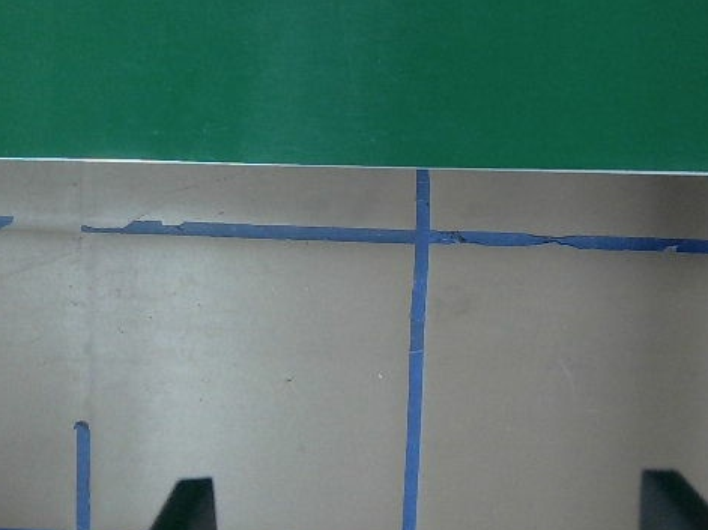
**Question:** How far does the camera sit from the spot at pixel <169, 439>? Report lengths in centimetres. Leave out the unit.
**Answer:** 53.1

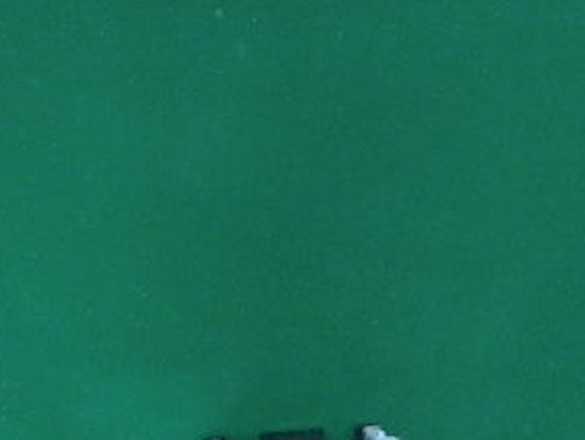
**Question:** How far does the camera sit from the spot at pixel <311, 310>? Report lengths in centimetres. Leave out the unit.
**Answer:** 14.9

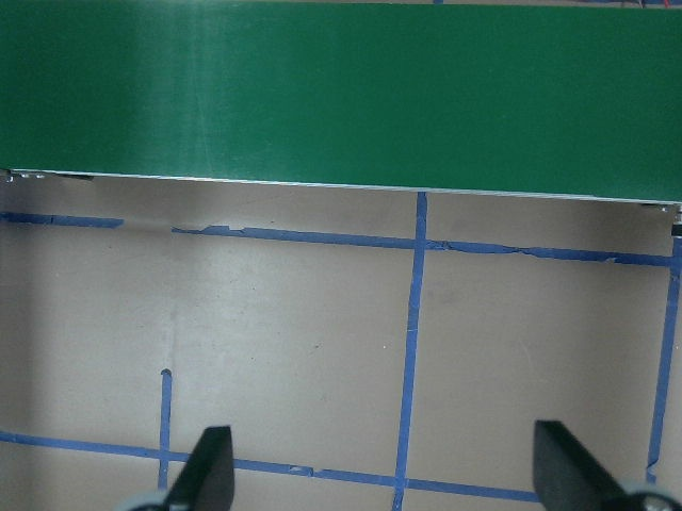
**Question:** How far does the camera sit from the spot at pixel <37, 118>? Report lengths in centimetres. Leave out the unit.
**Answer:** 43.4

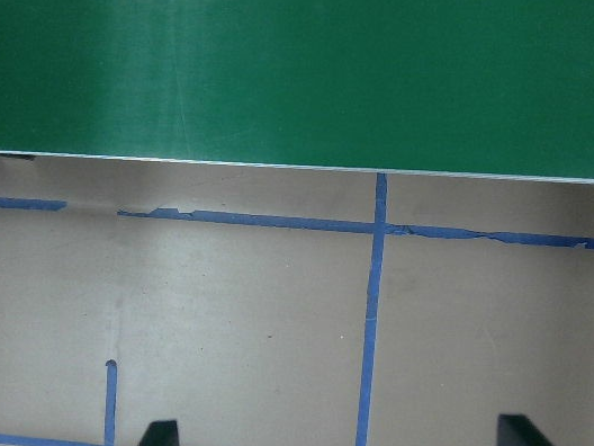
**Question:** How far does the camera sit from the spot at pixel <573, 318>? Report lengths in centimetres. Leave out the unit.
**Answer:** 46.6

